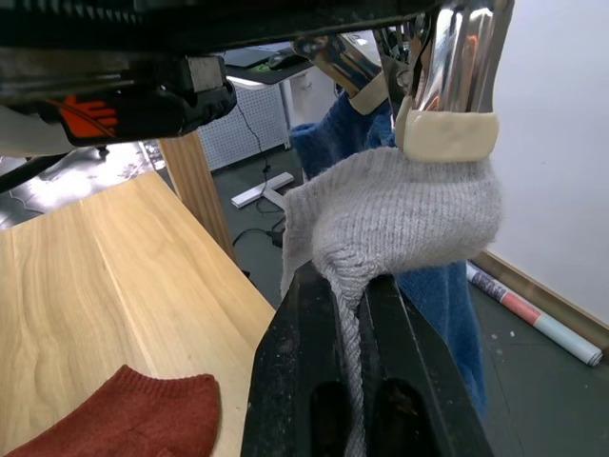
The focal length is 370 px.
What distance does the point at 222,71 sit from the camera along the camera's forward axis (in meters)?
0.113

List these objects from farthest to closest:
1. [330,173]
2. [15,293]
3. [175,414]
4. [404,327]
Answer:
[15,293] > [175,414] > [330,173] > [404,327]

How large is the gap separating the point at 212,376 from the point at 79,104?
0.738ft

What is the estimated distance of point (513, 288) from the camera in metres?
1.104

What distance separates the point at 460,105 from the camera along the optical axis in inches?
2.88

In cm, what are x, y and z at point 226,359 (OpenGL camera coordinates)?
(-6.0, -10.3, -28.2)

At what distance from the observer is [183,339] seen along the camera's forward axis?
0.301 m

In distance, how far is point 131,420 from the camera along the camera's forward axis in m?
0.242

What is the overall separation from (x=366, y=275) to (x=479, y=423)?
31 millimetres

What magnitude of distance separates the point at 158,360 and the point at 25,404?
0.319 feet

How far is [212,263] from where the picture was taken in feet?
1.211

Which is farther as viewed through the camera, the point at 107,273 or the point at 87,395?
the point at 107,273

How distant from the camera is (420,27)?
73 millimetres

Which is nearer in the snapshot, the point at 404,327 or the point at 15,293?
the point at 404,327

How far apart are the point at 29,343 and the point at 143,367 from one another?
0.381ft

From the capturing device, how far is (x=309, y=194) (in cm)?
9.9

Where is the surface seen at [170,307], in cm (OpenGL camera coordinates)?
(-12.1, -7.5, -33.0)

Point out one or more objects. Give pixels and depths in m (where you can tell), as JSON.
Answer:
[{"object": "blue sock", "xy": [438, 296]}, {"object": "grey sock", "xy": [400, 214], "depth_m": 0.077}]
